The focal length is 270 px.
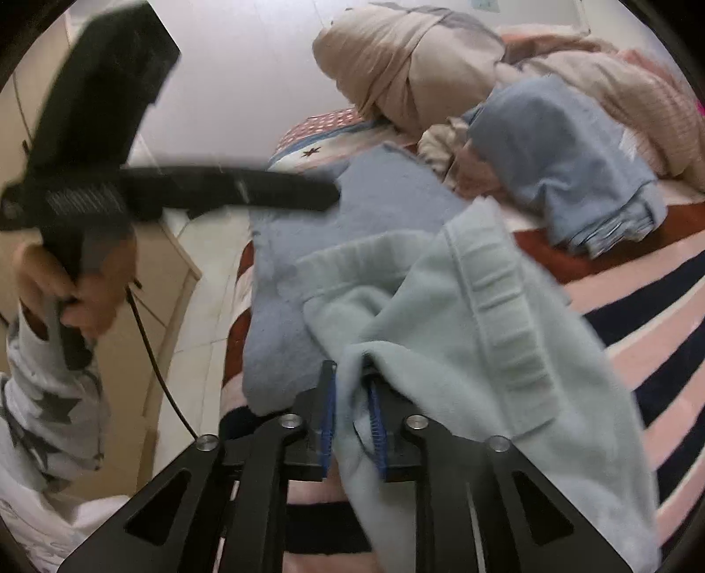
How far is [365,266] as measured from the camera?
0.147m

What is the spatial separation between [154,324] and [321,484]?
1108mm

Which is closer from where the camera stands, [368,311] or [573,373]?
[573,373]

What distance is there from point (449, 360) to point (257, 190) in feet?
0.331

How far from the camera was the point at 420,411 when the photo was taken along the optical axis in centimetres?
8.5

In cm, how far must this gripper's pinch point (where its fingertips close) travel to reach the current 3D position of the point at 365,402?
3.1

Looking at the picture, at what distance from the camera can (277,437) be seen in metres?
0.069

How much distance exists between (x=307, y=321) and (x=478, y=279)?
0.095 meters

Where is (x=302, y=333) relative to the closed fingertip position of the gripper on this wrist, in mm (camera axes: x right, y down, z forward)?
(-26, -17, 25)

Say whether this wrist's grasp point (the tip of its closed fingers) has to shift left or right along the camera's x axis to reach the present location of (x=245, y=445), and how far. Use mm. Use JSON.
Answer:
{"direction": "left", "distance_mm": 31}

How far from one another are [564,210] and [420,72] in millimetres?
318

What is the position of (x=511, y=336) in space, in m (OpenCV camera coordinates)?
(0.068, 0.015, 0.096)

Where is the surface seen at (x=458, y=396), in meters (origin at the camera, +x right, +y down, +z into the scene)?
(0.043, 0.037, 0.093)

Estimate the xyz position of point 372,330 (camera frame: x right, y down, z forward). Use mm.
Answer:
(12, 14, 127)

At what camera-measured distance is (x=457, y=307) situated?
0.113m

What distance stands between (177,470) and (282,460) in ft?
0.099

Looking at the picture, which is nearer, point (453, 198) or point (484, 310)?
point (484, 310)

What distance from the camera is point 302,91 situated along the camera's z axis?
54.12 inches

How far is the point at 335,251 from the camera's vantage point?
5.90 inches

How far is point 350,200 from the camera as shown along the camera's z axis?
0.253 metres

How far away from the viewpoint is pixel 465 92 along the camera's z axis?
27.4cm

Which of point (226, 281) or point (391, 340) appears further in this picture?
point (226, 281)

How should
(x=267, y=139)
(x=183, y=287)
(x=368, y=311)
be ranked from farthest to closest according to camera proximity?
1. (x=267, y=139)
2. (x=183, y=287)
3. (x=368, y=311)

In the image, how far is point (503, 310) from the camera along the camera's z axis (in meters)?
0.102

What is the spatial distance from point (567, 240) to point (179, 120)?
2177 millimetres

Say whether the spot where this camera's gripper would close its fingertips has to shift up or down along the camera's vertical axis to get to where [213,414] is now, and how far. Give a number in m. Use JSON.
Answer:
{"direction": "down", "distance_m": 0.337}

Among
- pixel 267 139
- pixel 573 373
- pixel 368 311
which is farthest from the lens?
pixel 267 139
